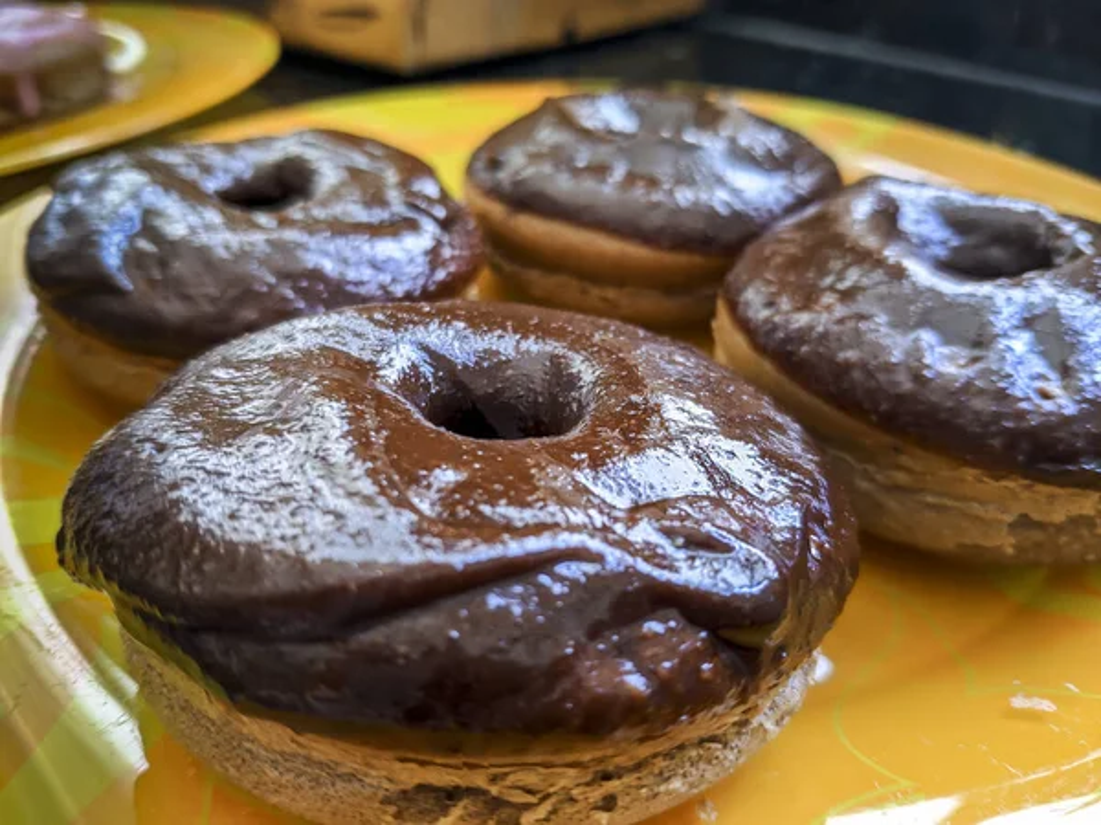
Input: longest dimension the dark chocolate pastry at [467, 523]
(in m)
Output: approximately 0.089 m
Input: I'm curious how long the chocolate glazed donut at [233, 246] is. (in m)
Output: approximately 0.067 m
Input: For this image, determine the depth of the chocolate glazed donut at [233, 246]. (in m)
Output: approximately 0.245 m
